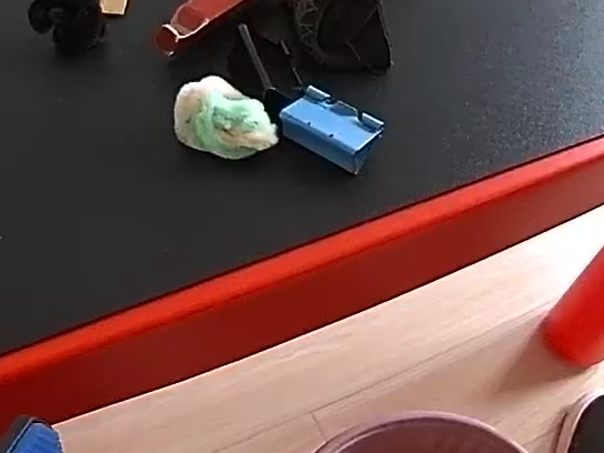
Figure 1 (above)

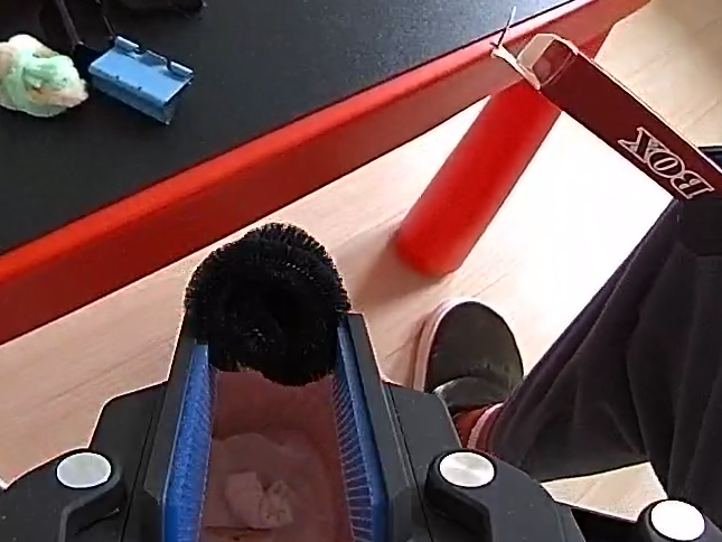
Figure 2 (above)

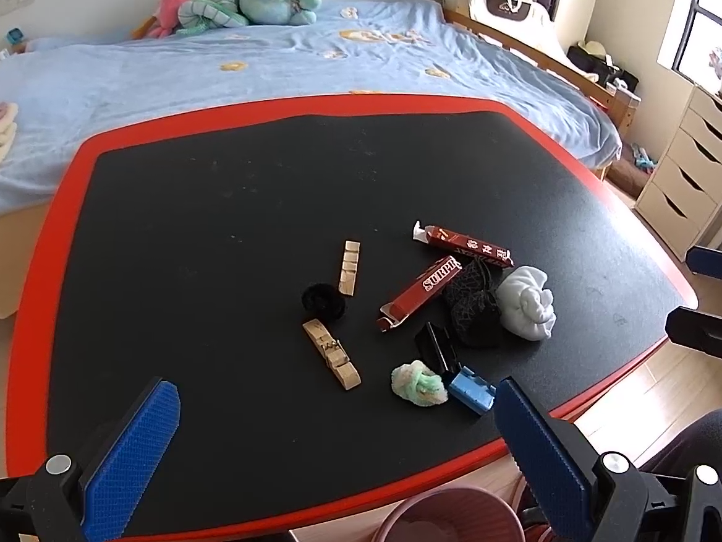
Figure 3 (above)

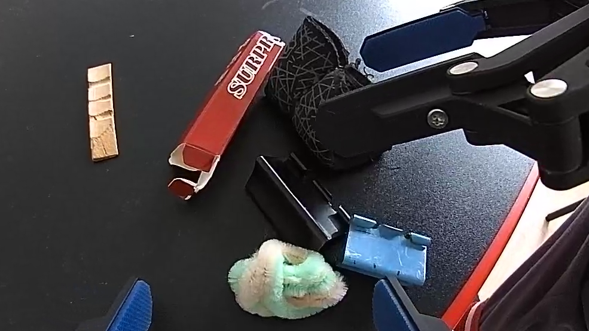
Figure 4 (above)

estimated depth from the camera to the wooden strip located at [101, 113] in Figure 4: 16 cm
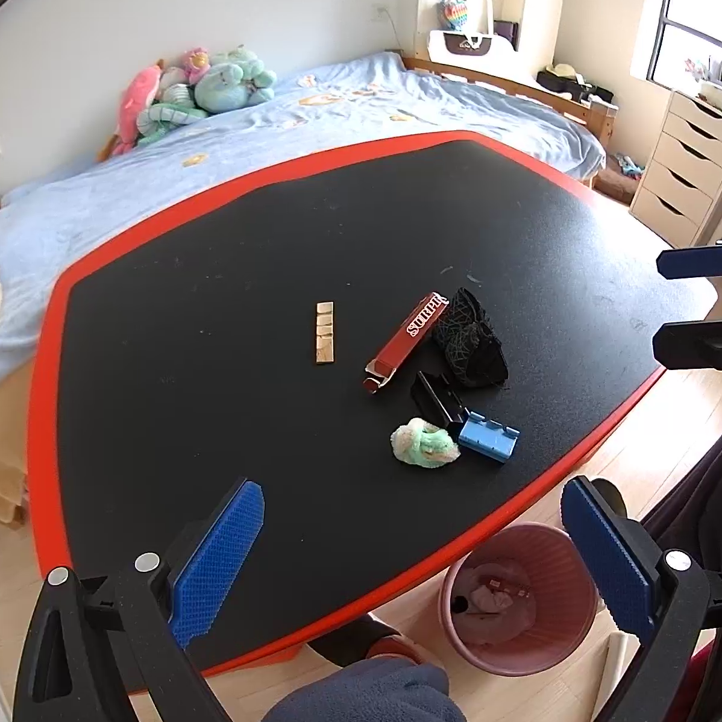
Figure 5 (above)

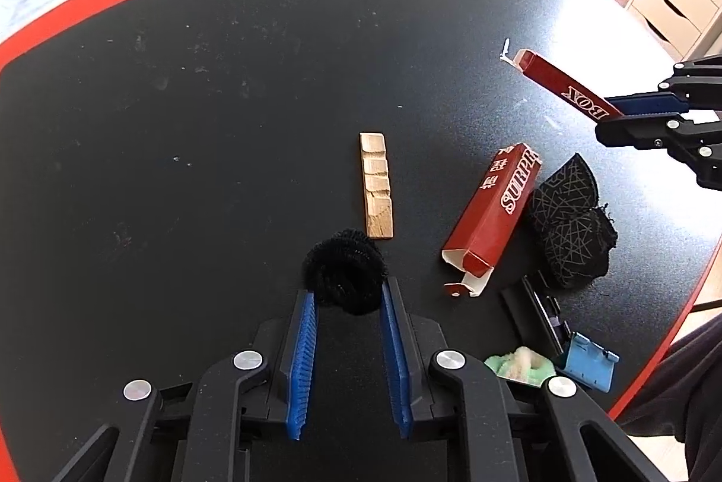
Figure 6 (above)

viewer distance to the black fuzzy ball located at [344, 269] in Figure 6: 12 cm
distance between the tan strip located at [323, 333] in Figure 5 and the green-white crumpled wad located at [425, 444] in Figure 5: 12 cm
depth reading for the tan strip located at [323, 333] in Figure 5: 26 cm
